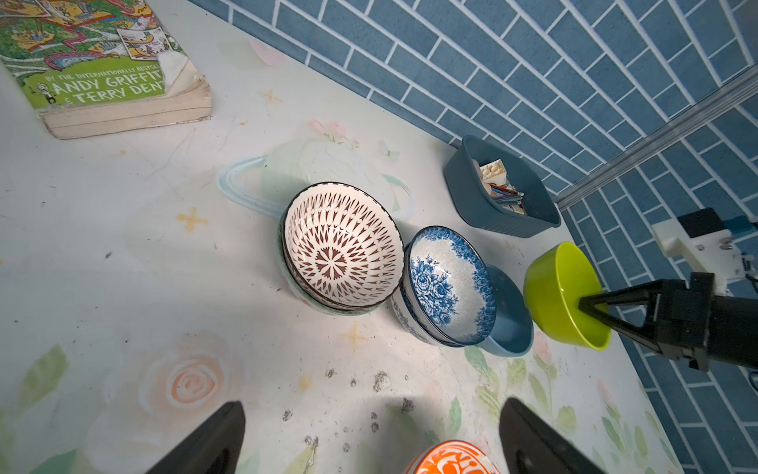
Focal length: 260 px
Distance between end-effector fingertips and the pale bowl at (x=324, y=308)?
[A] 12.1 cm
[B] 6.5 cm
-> [A]
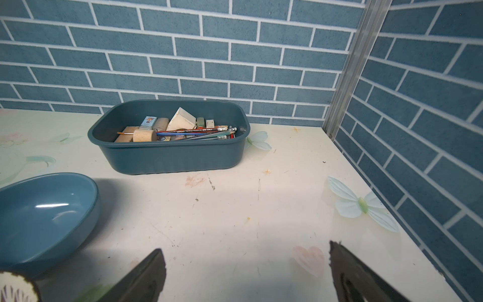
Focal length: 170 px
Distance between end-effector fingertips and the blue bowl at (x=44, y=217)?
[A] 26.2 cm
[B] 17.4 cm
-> [A]
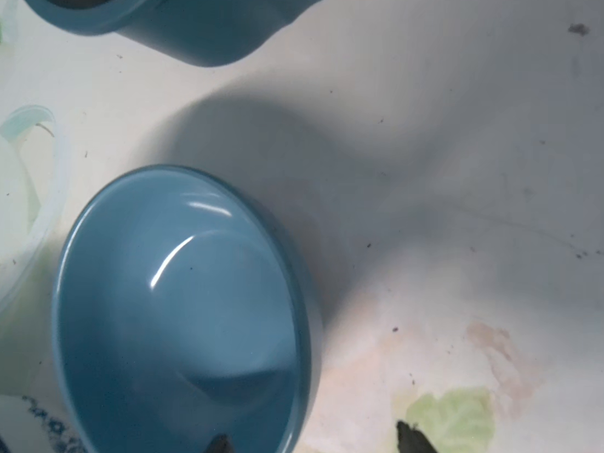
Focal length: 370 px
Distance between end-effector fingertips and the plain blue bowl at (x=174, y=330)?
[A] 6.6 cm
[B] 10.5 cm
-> [B]
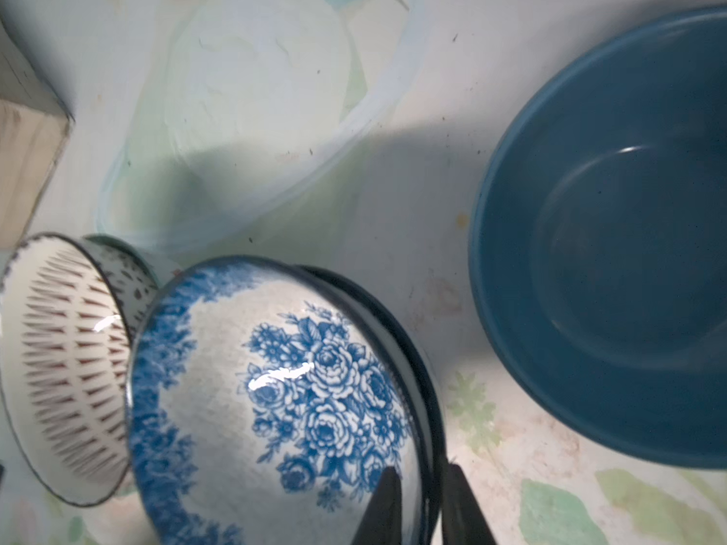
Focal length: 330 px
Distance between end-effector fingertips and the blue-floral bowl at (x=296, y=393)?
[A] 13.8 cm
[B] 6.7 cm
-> [B]
